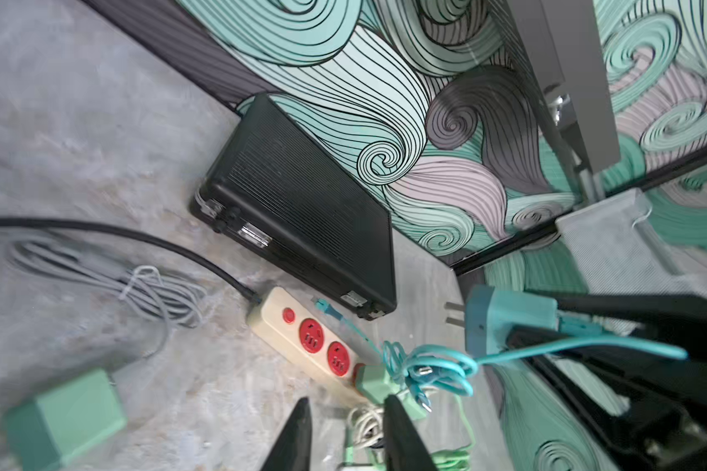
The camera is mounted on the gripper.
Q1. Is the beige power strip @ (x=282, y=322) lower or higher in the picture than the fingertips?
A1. Higher.

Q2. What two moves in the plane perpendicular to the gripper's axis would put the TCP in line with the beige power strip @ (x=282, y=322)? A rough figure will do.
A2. Left by 7cm, then down by 12cm.

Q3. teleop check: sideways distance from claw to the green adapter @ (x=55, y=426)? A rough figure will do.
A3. Left by 17cm.

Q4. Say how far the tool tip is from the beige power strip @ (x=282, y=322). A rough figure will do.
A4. 22cm.

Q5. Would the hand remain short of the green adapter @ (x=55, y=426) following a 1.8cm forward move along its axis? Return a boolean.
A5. True

